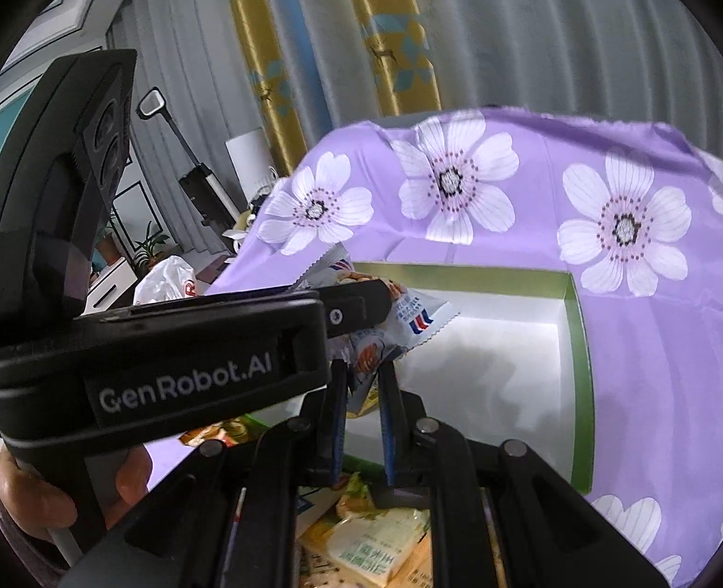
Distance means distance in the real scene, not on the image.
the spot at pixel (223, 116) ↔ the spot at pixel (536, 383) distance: 1.493 m
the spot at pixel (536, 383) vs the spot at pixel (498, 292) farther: The spot at pixel (498, 292)
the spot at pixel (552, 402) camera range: 0.198 m
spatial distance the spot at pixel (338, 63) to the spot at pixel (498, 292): 0.931 m
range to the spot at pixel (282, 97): 0.922 m
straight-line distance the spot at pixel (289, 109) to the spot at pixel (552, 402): 1.216 m
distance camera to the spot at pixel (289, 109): 0.958 m
